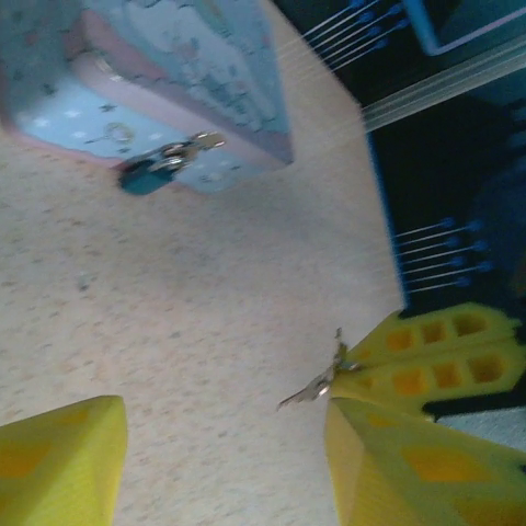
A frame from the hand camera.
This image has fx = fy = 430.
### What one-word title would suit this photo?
Unlocking

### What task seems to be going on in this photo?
A gripper seems to be bringing small keys towards a locked box to open it.

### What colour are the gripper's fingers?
Bright yellow

### Looking at this picture, how long is the padlock near (148, 173)? Tell me briefly.
Approximately 6.9 centimetres.

### The padlock near (148, 173) to the tin near (186, 66), how far? Tell me briefly.
I'd say 6.3 centimetres.

